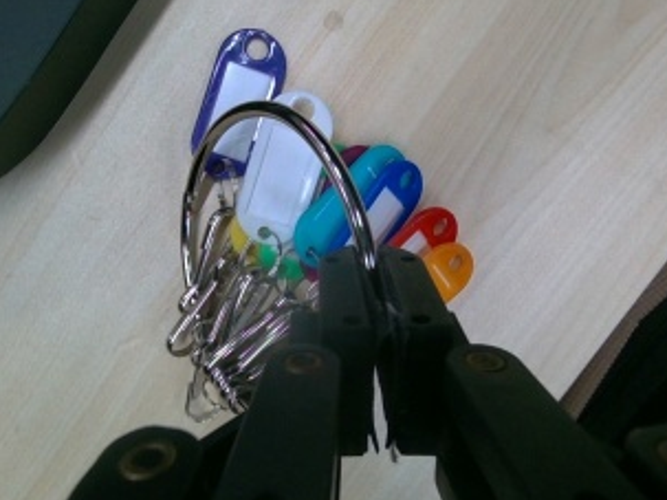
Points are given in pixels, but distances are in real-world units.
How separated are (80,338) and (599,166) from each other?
0.191 m

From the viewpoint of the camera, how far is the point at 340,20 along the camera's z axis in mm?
153

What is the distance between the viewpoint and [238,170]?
152 millimetres

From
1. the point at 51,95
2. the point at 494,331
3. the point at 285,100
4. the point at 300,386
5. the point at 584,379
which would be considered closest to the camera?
the point at 300,386

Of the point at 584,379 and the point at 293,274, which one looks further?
the point at 584,379

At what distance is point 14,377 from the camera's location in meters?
0.157

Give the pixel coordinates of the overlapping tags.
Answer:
(340, 216)

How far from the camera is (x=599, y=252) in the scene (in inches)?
7.04

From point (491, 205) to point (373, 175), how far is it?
53mm

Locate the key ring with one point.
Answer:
[274, 157]

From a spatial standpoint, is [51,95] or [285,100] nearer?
[51,95]

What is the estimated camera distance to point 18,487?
0.164 metres

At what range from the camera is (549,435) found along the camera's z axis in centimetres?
5.7

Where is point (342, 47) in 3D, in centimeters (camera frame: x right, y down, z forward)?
(0.3, -6.5, 15.4)

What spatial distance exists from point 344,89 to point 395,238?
52 millimetres

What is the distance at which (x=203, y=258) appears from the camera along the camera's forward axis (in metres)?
0.157

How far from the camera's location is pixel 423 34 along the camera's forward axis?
0.516 feet

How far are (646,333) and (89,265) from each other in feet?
0.836

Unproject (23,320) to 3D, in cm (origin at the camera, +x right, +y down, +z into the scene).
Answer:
(-10.3, 2.3, 15.4)
